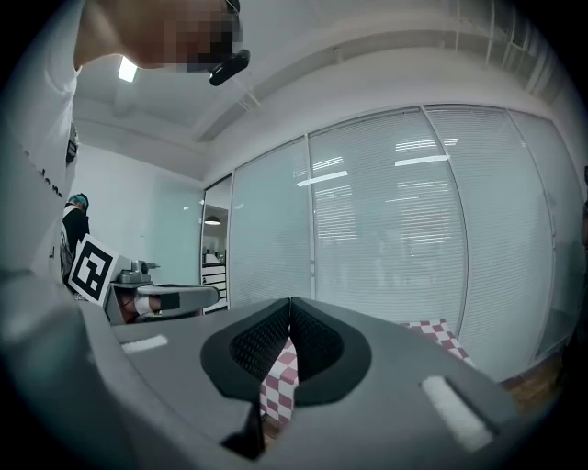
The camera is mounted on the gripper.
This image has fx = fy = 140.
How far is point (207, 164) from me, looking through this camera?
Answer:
2.69 m.
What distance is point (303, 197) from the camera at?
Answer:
1.33 m.
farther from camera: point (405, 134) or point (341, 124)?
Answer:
Point (341, 124).
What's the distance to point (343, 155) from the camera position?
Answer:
1.17 m.
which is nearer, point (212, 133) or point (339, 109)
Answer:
Point (339, 109).
